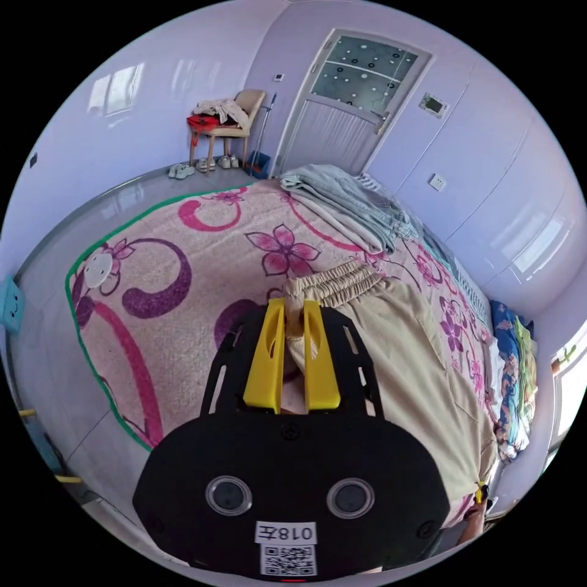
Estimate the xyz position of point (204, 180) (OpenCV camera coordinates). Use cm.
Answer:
(-140.1, -181.8, 206.5)

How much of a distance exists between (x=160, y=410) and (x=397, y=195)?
2.515 meters

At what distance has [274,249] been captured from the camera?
18.33 inches

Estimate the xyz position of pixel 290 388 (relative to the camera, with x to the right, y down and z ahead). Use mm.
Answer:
(-8, 161, 284)

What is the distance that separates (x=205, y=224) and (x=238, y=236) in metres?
0.100

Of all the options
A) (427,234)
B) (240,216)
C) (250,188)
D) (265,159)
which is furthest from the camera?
(265,159)

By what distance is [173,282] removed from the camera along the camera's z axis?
0.995 ft

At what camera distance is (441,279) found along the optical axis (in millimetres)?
901

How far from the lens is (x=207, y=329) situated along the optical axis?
0.286 m

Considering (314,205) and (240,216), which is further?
(314,205)

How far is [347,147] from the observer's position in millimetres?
1625

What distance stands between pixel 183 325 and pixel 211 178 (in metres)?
2.946

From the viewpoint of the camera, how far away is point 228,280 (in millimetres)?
357

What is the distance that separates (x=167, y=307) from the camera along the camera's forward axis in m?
0.274

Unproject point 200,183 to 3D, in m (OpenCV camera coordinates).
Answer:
(-1.414, -1.719, 2.005)

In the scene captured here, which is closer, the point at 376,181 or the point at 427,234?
the point at 427,234

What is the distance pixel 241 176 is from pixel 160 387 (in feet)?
10.435

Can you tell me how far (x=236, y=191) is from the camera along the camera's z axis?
53.4 centimetres

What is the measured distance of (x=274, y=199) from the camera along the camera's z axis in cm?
58.9

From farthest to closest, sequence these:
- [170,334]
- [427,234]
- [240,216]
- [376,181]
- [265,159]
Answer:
[265,159] → [376,181] → [427,234] → [240,216] → [170,334]

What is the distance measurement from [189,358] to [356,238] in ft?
2.223

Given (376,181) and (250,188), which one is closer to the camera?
(250,188)

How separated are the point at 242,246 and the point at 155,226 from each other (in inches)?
9.82
